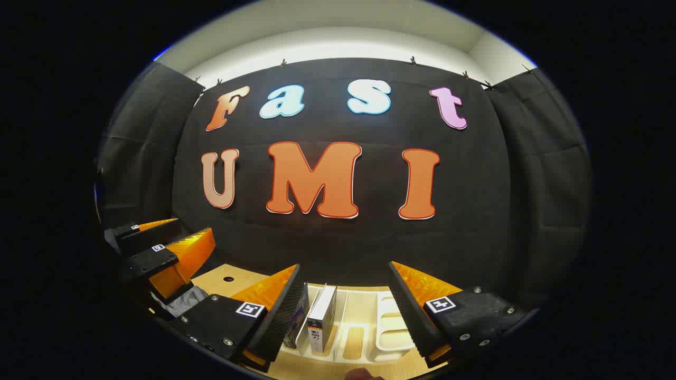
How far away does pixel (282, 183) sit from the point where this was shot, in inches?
25.3 in
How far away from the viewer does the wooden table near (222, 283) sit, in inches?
22.0 in
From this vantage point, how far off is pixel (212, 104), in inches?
26.4 in
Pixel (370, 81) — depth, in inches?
23.2 in
